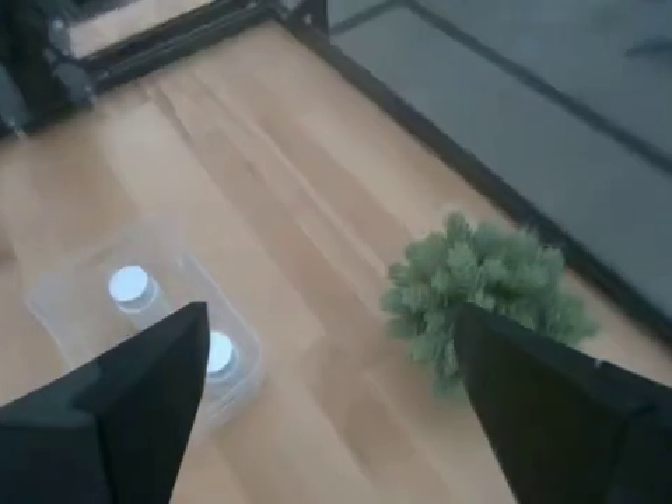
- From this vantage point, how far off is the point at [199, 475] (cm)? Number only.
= 37.7
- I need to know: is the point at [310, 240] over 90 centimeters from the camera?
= no
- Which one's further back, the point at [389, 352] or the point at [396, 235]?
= point at [396, 235]
